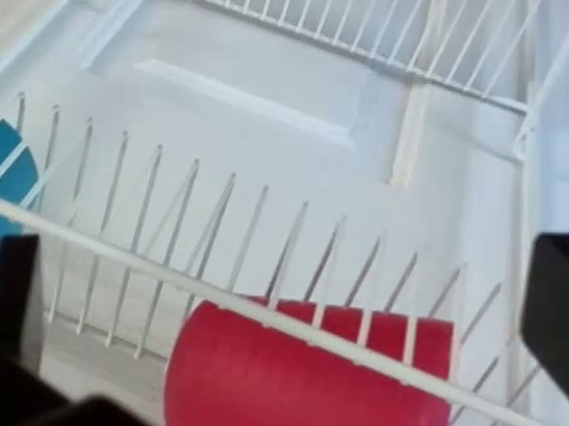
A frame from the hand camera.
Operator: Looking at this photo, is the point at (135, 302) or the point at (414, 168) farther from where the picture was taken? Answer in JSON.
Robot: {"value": "point at (414, 168)"}
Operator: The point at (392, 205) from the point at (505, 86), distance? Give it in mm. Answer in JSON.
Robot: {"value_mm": 189}
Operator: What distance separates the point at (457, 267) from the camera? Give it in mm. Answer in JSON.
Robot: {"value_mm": 505}
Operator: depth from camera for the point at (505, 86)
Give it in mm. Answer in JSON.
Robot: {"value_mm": 672}
